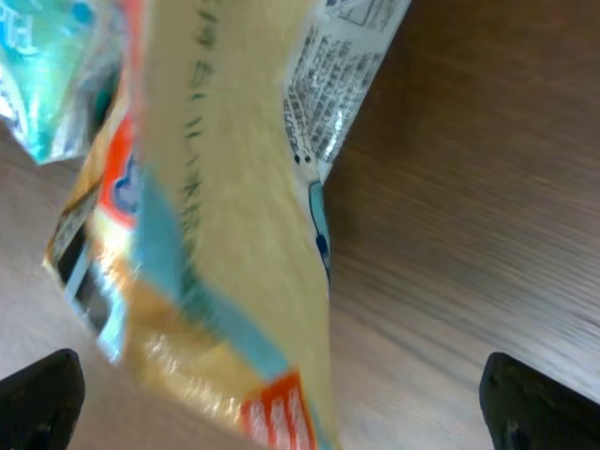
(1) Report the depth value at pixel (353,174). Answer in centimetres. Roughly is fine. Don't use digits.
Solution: fourteen centimetres
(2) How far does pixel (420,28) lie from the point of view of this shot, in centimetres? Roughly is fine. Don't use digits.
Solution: twelve centimetres
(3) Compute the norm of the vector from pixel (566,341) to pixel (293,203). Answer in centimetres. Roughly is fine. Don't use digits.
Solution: eleven centimetres
